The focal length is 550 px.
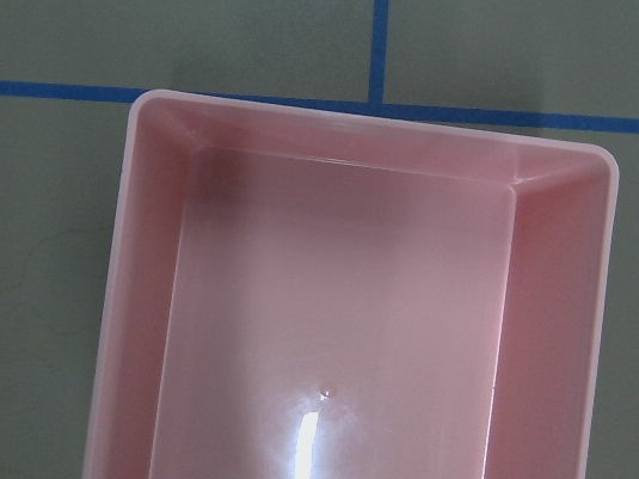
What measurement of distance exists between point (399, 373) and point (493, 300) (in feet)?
0.266

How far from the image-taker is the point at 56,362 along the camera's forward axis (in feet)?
1.226

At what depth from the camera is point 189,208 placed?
14.60 inches

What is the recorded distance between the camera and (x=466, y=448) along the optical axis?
0.380 metres

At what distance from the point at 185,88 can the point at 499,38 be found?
0.219m

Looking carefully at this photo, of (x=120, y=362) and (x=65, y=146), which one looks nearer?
(x=120, y=362)

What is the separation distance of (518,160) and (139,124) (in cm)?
20.6

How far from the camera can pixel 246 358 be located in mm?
374

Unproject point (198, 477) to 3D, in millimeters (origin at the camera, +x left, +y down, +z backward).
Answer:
(81, 160, -374)

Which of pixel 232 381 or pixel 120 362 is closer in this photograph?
pixel 120 362

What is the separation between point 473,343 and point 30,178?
32.2 centimetres

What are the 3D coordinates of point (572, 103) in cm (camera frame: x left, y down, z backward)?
(-17.5, -9.4, -38.2)

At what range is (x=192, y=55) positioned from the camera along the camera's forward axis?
37.3 cm

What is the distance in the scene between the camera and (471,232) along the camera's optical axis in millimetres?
378

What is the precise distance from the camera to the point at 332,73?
0.376 metres

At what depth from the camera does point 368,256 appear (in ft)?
1.233

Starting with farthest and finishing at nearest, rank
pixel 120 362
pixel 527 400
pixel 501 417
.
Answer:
1. pixel 501 417
2. pixel 527 400
3. pixel 120 362

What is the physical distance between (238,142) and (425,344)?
0.604ft

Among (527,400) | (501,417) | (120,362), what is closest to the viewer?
(120,362)

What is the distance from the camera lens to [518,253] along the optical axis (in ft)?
1.210

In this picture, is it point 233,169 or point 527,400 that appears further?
point 233,169

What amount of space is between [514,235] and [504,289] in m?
0.037

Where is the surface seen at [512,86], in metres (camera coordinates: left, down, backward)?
(-0.133, -0.106, -0.381)
